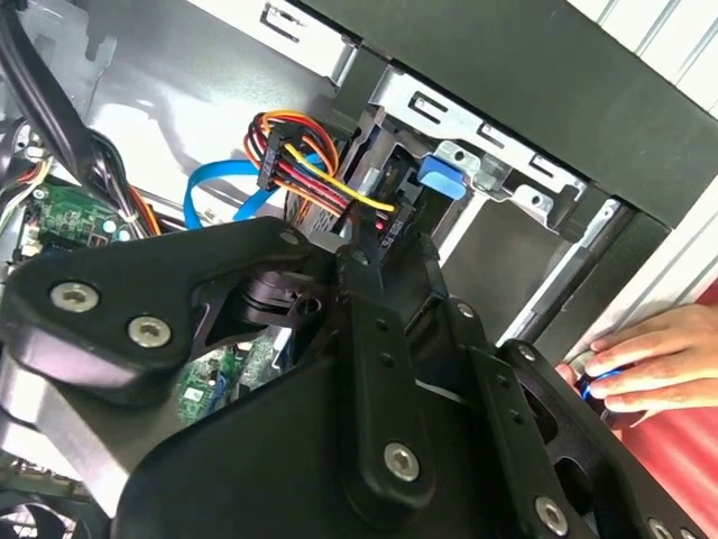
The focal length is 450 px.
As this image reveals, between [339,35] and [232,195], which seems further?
[232,195]

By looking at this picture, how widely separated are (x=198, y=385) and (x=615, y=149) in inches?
13.11

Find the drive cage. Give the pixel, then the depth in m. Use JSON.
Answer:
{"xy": [494, 168], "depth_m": 0.157}

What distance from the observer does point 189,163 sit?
0.294m

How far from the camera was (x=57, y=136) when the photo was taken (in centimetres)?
16.6

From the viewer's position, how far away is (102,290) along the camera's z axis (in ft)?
0.235

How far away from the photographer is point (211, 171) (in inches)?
7.00

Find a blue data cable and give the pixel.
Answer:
(192, 193)

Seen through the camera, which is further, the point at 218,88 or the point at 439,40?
the point at 218,88

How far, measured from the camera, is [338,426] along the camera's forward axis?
0.243ft

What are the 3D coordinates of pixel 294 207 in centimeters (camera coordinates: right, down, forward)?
(-3.6, -3.4, 25.5)

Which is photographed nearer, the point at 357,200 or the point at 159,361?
the point at 159,361

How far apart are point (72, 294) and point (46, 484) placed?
0.381 metres

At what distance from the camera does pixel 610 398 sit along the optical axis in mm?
397

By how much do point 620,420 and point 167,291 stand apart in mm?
447

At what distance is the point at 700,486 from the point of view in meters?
0.489

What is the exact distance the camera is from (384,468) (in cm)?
6.3

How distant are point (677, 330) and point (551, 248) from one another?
0.283m

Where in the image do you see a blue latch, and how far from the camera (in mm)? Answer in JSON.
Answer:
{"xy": [440, 175], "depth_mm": 150}

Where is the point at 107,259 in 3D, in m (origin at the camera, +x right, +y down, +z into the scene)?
(-0.044, -0.001, 0.077)
